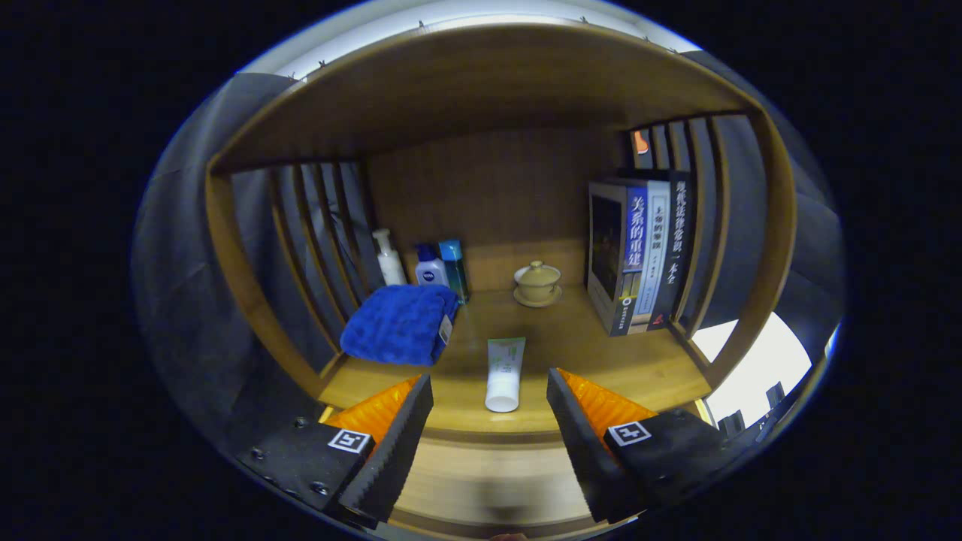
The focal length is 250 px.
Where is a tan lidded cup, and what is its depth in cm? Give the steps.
Position in the image: (537, 283)
Edge pixels: (516, 284), (559, 284)
Size in the image = 559 - 516 = 43 px
True size ≈ 7.7 cm
Distance = focal length · true size / size in the image = 250 · 7.7 / 43 = 44.8 cm
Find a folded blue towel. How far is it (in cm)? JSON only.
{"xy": [400, 324], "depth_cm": 35.3}
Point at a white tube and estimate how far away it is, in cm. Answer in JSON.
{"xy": [504, 374], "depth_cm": 27.6}
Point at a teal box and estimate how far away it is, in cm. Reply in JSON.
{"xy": [455, 268], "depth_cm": 47.1}
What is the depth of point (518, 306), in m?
0.471
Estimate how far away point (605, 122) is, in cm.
28.9
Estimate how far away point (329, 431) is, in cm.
6.1
